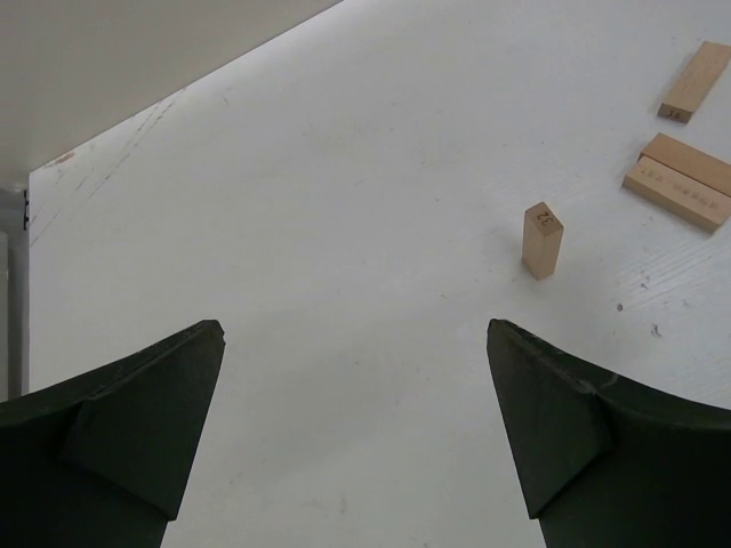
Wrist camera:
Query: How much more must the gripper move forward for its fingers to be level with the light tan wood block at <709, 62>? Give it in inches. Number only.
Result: 11.6
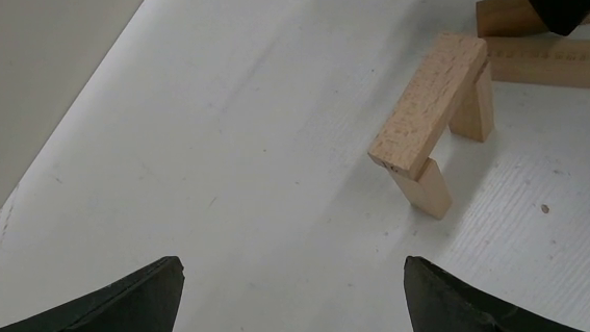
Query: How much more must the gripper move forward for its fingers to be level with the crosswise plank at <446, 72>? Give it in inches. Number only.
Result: 4.0
